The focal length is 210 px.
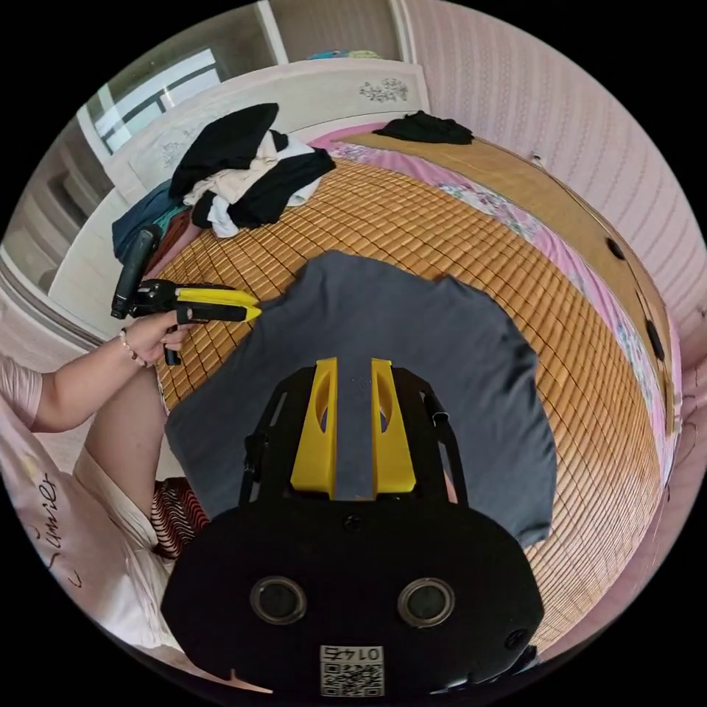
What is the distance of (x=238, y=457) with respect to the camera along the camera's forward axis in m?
0.24

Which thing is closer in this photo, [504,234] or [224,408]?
[224,408]

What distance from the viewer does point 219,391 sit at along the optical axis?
0.907 feet

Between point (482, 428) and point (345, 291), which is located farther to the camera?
point (345, 291)

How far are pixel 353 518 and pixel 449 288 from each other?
1.058 feet

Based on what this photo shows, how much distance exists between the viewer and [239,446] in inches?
9.66

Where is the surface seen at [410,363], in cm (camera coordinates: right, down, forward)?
(7.2, 0.4, 26.3)

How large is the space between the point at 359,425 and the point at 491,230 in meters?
0.47

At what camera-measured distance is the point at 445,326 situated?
274 millimetres

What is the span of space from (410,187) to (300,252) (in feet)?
1.15

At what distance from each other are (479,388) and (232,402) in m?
0.34

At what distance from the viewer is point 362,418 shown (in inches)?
9.62

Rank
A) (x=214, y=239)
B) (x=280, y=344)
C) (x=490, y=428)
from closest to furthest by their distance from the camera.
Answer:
(x=490, y=428) < (x=280, y=344) < (x=214, y=239)

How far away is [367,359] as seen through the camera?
10.65 inches

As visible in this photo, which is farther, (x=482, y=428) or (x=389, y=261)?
(x=389, y=261)

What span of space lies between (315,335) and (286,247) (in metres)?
0.22

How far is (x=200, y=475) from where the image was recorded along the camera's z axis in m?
0.24

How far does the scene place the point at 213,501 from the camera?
8.72 inches

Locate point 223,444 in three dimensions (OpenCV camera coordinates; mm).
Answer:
(-190, 121, 248)

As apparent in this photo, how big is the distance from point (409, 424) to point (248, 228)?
0.57 metres

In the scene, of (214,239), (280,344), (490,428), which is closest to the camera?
(490,428)

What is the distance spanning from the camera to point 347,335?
28.4cm

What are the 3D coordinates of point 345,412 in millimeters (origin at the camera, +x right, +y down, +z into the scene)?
(-12, 65, 249)
